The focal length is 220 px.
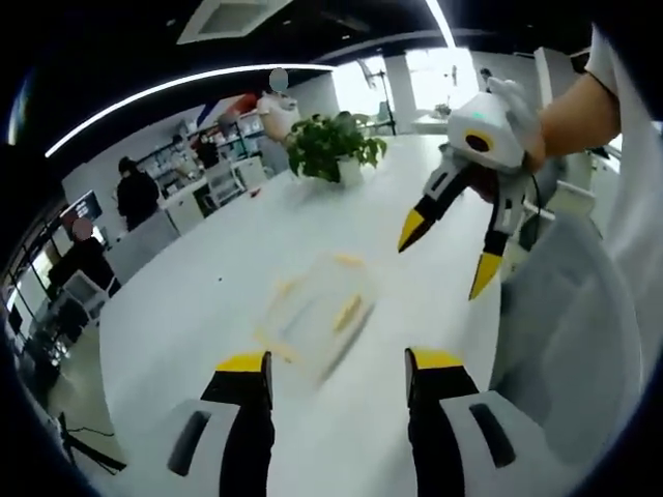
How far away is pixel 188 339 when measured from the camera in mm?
348

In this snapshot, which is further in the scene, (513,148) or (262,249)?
(262,249)

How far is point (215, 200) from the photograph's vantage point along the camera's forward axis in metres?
2.625

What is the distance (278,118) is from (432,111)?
13.845ft

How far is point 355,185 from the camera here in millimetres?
806

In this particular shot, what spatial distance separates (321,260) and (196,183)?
3.135 meters

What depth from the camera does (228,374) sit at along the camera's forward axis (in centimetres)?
7.6

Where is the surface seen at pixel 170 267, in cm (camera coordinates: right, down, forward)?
(-60.2, 6.6, 63.0)

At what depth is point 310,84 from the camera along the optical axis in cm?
477.0

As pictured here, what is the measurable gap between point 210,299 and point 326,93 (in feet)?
19.935

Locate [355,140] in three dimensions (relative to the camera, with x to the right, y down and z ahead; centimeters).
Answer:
(6.9, -39.1, 72.1)

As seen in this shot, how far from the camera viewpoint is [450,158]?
20.8cm

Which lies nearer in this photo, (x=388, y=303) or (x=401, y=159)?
(x=388, y=303)

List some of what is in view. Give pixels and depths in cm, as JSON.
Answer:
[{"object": "potted plant", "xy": [334, 147], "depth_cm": 70.1}, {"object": "white table", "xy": [186, 300], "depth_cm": 45.3}]

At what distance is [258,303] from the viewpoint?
0.403m

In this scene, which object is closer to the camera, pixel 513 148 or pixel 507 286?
pixel 513 148

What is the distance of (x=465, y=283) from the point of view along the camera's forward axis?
33.3 centimetres

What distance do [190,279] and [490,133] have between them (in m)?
0.708
